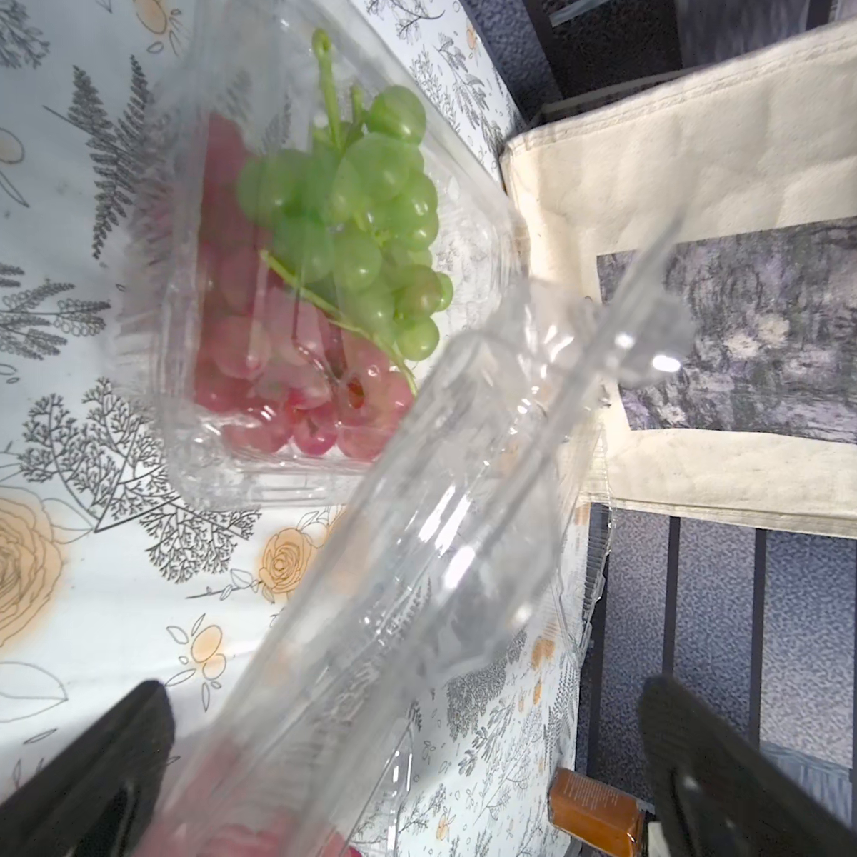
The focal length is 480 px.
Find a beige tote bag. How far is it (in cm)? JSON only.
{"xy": [842, 156], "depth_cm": 27.0}
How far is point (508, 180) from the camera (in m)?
0.371
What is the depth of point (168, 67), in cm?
15.9
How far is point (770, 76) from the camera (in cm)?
28.1
